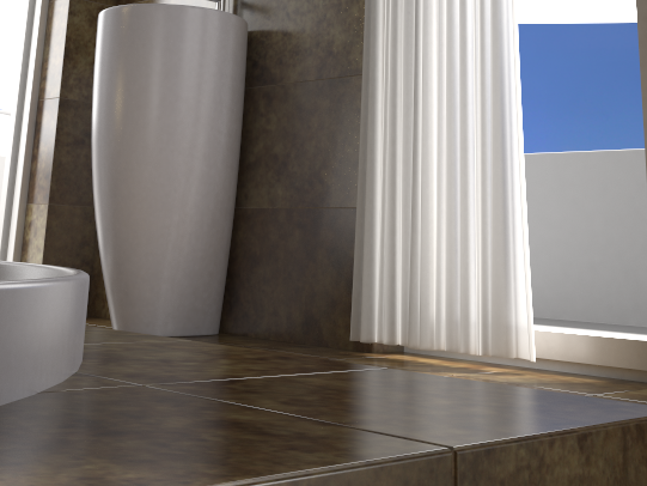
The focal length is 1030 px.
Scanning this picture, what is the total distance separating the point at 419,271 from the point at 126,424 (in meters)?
1.93

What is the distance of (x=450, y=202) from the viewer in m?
2.59

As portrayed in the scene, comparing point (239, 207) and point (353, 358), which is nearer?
point (353, 358)

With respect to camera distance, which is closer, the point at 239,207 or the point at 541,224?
the point at 239,207

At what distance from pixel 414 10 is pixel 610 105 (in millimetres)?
14513

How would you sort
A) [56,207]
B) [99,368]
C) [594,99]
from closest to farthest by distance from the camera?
[99,368], [56,207], [594,99]

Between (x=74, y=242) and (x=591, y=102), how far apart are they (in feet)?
46.0

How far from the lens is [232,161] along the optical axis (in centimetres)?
305

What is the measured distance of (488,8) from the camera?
2.54 m

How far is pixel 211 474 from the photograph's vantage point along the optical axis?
0.62 m

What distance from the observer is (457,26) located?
260 cm

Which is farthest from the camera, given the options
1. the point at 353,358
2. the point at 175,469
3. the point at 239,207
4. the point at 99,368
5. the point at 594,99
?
the point at 594,99

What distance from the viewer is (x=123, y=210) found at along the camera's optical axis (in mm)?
2927

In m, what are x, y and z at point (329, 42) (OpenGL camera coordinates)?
(0.02, 0.56, -2.95)

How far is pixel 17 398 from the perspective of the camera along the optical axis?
85cm

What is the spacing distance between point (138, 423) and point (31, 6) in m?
3.19

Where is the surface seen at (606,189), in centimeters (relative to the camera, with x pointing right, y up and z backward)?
(137, 26, -521)

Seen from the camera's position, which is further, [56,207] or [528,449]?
[56,207]

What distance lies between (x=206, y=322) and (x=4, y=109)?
4.01 ft

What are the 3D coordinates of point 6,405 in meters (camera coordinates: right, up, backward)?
(-0.23, -0.11, -0.82)

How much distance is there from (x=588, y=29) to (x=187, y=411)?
54.7 feet

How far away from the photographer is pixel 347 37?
9.51 ft

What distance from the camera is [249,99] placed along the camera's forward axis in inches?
125
